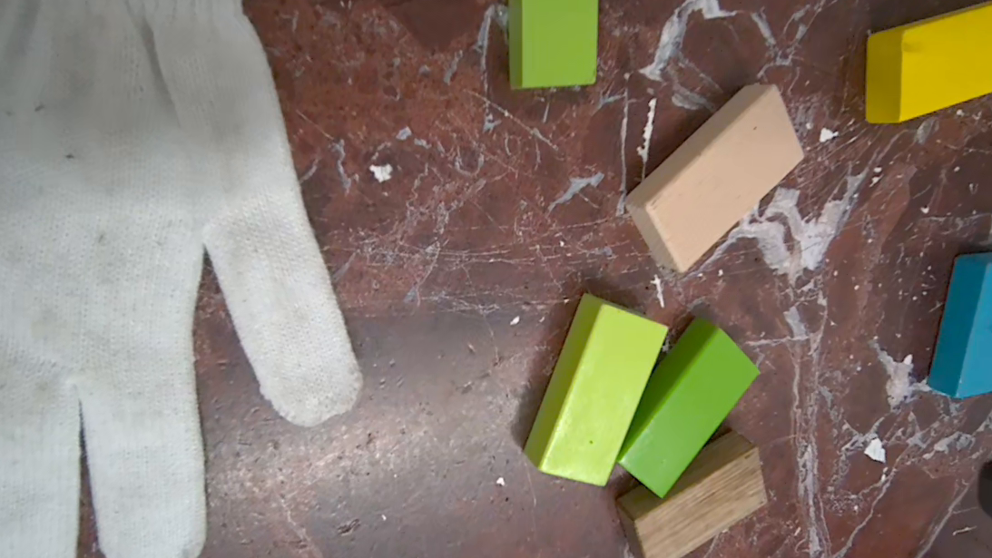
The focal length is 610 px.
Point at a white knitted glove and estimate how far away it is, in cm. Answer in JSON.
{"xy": [12, 129], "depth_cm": 14.7}
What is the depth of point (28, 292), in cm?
15.6
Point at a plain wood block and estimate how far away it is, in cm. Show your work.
Pixel: (738, 155)
Edge pixels: (647, 244), (785, 108)
Size in pixels = √((785 − 647)² + (244 − 108)²) = 194 px
Actual size ≈ 6.3 cm
Depth = focal length × actual size ÷ size in pixels = 610 × 6.3 ÷ 194 = 19.8 cm
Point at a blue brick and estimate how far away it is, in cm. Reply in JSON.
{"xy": [986, 291], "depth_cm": 26.6}
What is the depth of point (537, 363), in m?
0.219
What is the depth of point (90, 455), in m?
0.175
